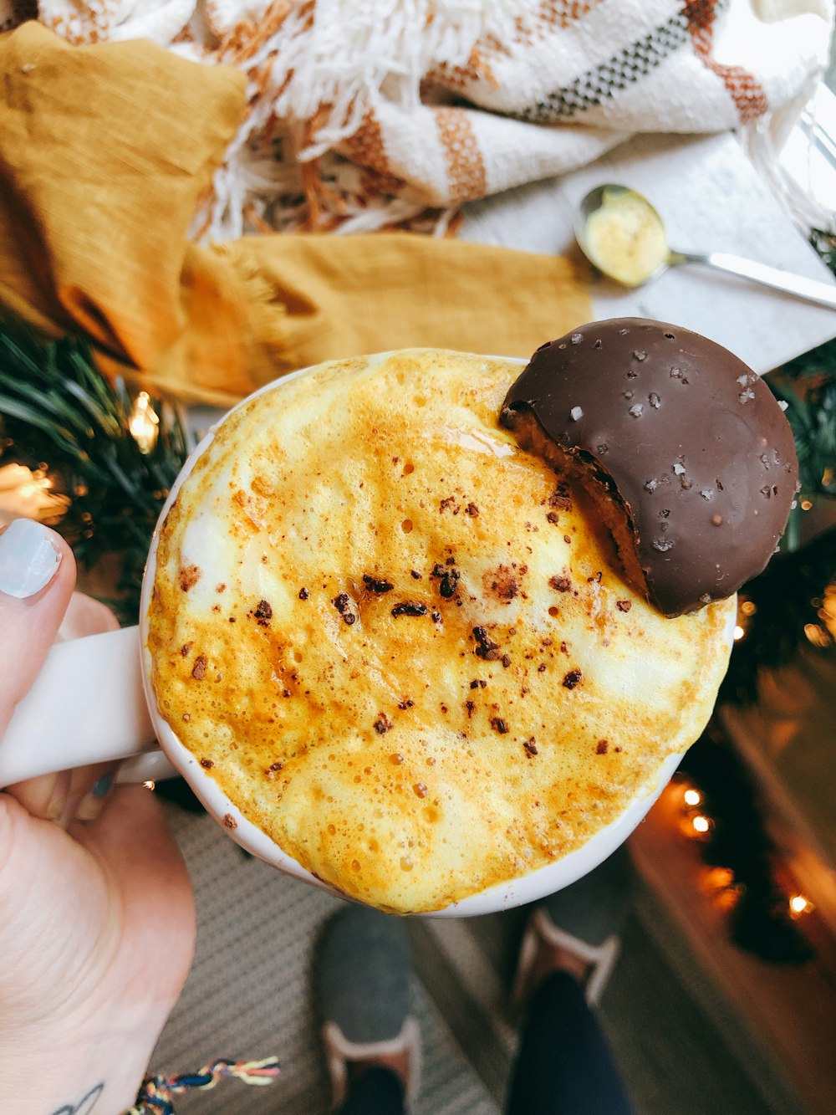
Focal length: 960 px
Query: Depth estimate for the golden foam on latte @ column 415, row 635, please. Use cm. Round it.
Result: 16 cm
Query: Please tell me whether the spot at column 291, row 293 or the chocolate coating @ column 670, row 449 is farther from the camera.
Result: The spot at column 291, row 293
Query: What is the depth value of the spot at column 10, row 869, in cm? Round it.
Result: 20 cm
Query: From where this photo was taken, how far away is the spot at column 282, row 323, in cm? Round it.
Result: 24 cm
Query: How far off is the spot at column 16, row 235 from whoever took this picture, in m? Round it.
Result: 0.22 m
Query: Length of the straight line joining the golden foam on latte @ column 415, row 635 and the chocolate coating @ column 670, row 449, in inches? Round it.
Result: 2 in
